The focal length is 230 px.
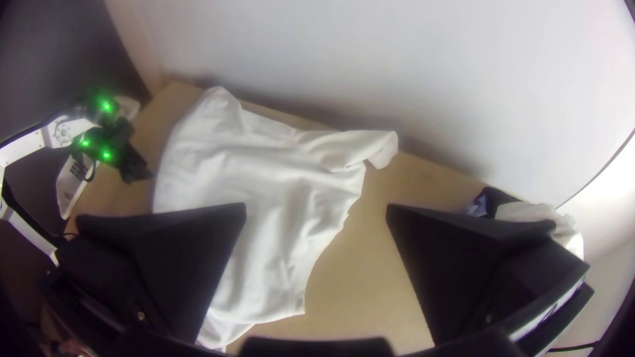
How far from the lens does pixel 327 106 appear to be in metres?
0.658

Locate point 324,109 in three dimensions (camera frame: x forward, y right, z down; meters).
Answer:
(0.671, 0.019, -0.126)

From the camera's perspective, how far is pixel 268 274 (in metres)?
0.328

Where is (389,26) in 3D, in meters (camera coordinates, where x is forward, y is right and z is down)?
(0.391, 0.144, -0.253)

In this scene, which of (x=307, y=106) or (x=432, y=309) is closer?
(x=432, y=309)

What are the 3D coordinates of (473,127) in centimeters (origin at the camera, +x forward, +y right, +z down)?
(46.4, 38.4, -6.0)

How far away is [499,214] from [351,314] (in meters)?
0.290

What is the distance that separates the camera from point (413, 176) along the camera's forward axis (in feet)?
1.443

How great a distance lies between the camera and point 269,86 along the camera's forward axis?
70.0cm

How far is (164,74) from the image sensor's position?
1.008 metres

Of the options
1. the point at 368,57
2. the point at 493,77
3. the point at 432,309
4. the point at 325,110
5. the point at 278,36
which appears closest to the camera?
the point at 432,309

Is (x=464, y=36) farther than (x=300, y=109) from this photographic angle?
No

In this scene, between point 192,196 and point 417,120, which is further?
point 417,120

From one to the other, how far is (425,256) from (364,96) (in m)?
0.535

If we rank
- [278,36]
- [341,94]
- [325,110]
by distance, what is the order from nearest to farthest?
[278,36] → [341,94] → [325,110]

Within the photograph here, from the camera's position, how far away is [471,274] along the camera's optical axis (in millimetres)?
46

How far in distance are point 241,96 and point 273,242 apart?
609 mm

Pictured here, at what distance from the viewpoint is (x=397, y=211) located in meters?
0.095

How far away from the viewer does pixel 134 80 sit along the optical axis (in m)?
1.220

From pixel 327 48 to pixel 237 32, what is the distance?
0.286 meters

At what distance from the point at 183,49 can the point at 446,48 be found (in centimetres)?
92.0

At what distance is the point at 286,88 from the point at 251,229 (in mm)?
445

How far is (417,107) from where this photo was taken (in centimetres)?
51.4
